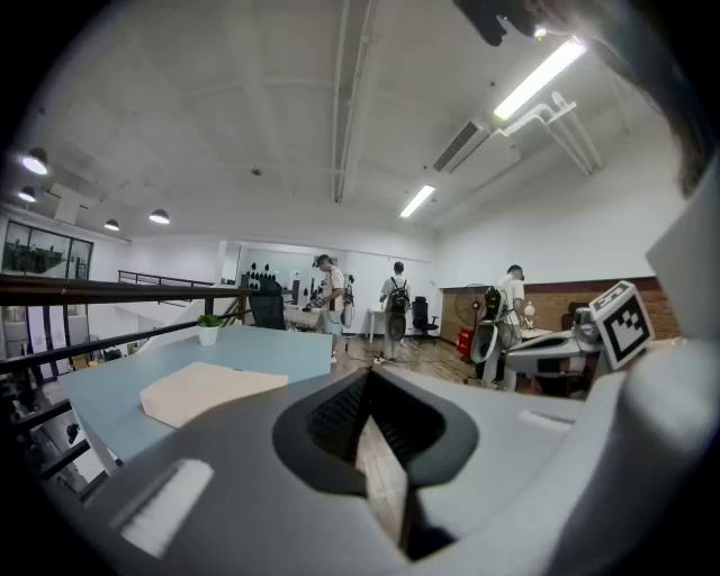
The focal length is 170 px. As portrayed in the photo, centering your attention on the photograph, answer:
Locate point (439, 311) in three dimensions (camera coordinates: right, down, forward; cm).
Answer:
(213.5, 68.6, 457.3)

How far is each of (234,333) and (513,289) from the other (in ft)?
8.722

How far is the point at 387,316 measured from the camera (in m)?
2.796

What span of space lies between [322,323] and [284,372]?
1.907 metres

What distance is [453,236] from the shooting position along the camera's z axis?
4010 millimetres

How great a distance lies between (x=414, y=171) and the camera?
9.265 ft

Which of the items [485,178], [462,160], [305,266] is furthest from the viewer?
[305,266]

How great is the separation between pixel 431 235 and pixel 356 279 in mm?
2600

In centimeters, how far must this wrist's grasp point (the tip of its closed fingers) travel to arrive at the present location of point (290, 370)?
64.8

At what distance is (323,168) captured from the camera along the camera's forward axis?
306.3cm

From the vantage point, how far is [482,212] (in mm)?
3080

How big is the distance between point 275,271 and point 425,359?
16.496 feet

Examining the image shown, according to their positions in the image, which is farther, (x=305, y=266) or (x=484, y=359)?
(x=305, y=266)

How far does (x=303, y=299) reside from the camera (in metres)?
5.247

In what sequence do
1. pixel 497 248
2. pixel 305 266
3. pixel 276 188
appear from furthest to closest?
pixel 305 266, pixel 276 188, pixel 497 248

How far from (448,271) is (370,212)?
2.651 meters

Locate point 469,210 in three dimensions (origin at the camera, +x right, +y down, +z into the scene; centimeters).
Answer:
(249.6, -180.8, 344.8)

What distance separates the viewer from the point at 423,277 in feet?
15.153

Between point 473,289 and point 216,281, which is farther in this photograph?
point 216,281

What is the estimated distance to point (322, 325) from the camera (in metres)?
2.447

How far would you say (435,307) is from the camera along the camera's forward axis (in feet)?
15.083

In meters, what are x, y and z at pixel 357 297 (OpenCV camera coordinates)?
(-0.185, 0.276, 4.415)

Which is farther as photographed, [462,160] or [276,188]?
[276,188]

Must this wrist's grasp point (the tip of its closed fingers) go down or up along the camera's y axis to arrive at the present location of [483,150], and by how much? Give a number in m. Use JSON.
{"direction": "up", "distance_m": 2.107}

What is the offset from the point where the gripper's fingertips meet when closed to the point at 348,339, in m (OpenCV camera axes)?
(-0.395, 1.205, 3.857)

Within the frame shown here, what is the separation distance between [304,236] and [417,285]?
3.311m

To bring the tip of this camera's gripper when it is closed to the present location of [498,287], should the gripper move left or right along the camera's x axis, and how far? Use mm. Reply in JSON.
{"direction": "right", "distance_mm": 1547}
